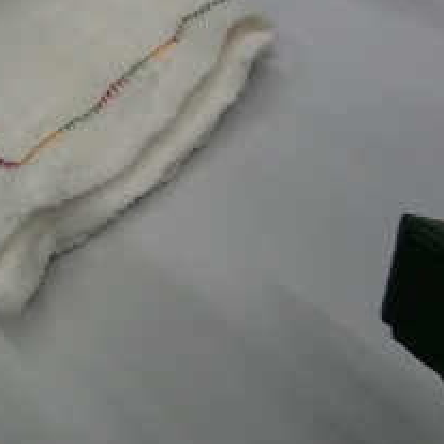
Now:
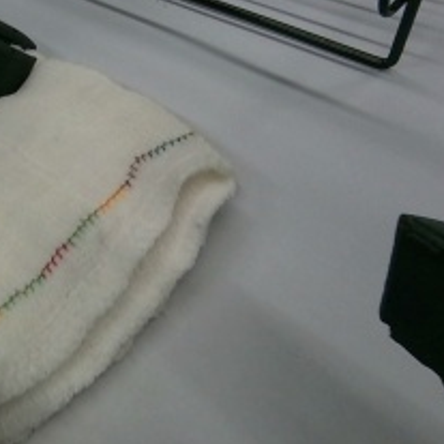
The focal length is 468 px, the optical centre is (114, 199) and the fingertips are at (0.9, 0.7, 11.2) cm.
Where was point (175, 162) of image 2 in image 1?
[219, 18]
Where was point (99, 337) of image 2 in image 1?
[151, 157]
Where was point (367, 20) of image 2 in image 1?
out of view
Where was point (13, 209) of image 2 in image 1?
[69, 57]
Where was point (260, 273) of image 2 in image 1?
[295, 116]
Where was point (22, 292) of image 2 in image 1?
[80, 119]
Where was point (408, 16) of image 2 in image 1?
out of view
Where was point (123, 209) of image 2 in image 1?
[172, 56]
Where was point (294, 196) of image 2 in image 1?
[327, 55]
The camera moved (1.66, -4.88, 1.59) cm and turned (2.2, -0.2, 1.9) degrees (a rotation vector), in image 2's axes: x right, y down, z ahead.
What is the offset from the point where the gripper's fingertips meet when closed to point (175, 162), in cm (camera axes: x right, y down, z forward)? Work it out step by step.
Match in image 1: (219, 18)
Lens distortion: small
Corrected for the turn = (219, 18) rotated by (-2.2, 0.2, -1.9) degrees = (214, 35)
Parallax in y = 35 - 162 = -127 px
Pixels from centre = 35 - 199 = -164 px
Depth = (focal length * move down - pixels from centre * move ahead) / parallax = (468 * (-4.88) - (-164) * 1.59) / (-127) = (-2283.84 - (-260.76)) / (-127) = -2023.08 / (-127) = 15.9 cm
Right of the camera = (x - centre x) * depth / focal length = (175 - 114) * 15.9 / 468 = 2.1 cm
Down from the camera = (y - centre y) * depth / focal length = (162 - 199) * 15.9 / 468 = -1.3 cm
From the fingertips = (right, down, depth) - fingertips = (2.1, -1.3, 15.9) - (0.9, 0.7, 11.2) = (1.2, -2.0, 4.7) cm
Is that point where the fingertips would close? no
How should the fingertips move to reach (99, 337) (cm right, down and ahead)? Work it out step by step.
Match in image 1: (151, 157)
Lens distortion: small
Corrected for the turn = (151, 157) rotated by (-2.2, 0.2, -1.9) degrees = (151, 174)
Parallax in y = 174 - 337 = -163 px
Pixels from centre = 174 - 199 = -25 px
Depth = (focal length * move down - pixels from centre * move ahead) / parallax = (468 * (-4.88) - (-25) * 1.59) / (-163) = (-2283.84 - (-39.75)) / (-163) = -2244.09 / (-163) = 13.8 cm
Right of the camera = (x - centre x) * depth / focal length = (99 - 114) * 13.8 / 468 = -0.4 cm
Down from the camera = (y - centre y) * depth / focal length = (337 - 199) * 13.8 / 468 = 4.1 cm
From the fingertips = (right, down, depth) - fingertips = (-0.4, 4.1, 13.8) - (0.9, 0.7, 11.2) = (-1.3, 3.4, 2.6) cm
Is that point where the fingertips would close? no
